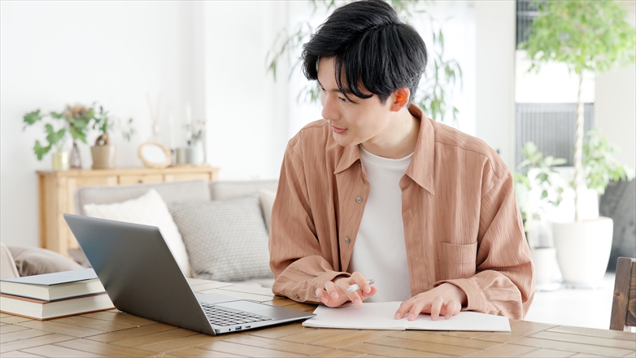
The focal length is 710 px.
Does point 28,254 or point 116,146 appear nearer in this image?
point 28,254

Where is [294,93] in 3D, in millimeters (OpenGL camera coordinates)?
(-192, 681, -5660)

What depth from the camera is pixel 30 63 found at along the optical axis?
4.91 meters

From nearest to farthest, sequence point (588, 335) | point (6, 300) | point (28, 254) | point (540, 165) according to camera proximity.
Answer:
point (588, 335)
point (6, 300)
point (28, 254)
point (540, 165)

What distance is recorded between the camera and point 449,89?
5.26m

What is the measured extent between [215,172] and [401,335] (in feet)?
13.8

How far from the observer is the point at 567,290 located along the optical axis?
4785 mm

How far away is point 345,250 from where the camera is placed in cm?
157

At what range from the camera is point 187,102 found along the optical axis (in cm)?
561

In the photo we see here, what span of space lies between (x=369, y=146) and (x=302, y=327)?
1.85 feet

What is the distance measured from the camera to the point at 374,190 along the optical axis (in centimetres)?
158

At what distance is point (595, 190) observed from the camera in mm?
5125

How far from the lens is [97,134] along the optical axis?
16.9 feet

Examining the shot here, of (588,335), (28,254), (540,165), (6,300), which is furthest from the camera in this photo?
(540,165)

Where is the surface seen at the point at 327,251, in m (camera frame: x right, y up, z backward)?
(0.02, -0.17, -1.60)

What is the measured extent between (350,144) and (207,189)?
2488 mm

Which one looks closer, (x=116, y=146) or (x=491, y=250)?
(x=491, y=250)

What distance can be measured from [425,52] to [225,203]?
2349 mm

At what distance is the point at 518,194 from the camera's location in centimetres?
482

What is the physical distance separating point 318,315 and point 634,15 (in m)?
4.87

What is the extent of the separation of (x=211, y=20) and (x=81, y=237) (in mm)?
4403

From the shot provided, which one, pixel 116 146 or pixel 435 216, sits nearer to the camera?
pixel 435 216

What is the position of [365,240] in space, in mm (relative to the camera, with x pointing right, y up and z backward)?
(107, -138, -1590)
